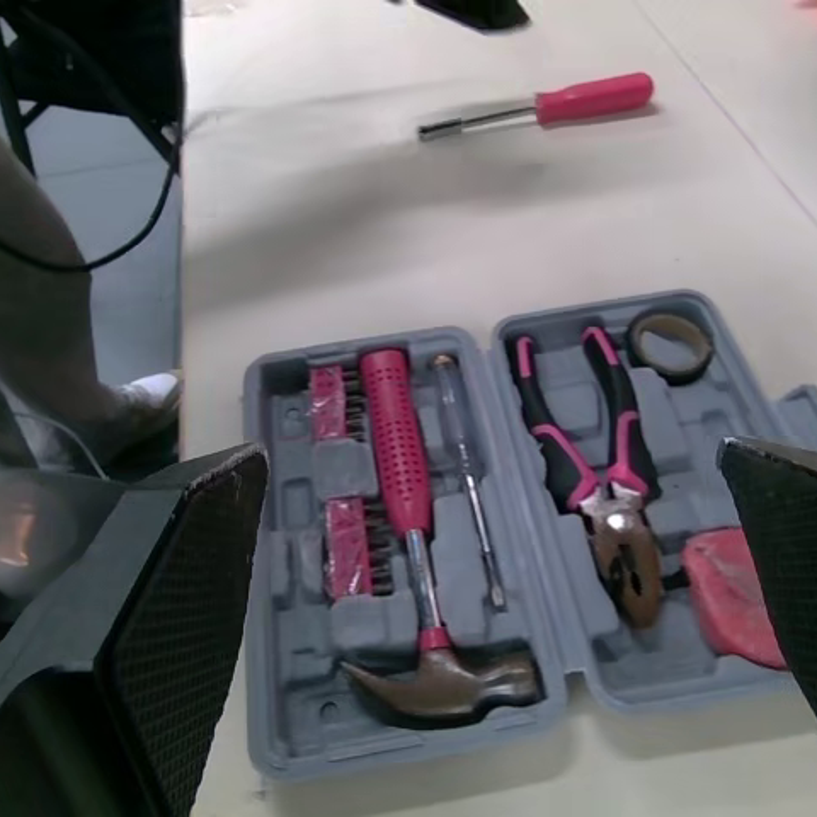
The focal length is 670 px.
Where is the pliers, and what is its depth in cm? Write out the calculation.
Position in the image: (622, 537)
Endpoints: (548, 491), (653, 461)
Span in the image = sqrt((653 - 548)^2 + (491 - 461)^2) = 109 px
Actual span: about 5.0 cm
Depth = focal length * actual span / span in the image = 670 * 5.0 / 109 = 30.7 cm
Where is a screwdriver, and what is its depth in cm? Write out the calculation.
Position in the image: (601, 97)
Endpoints: (420, 134), (652, 88)
Span in the image = sqrt((652 - 420)^2 + (134 - 88)^2) = 237 px
Actual span: about 16.8 cm
Depth = focal length * actual span / span in the image = 670 * 16.8 / 237 = 47.5 cm
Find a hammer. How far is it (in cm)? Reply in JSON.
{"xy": [451, 693], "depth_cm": 25.0}
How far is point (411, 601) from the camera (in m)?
0.273
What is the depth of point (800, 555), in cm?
8.2
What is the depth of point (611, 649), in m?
0.263
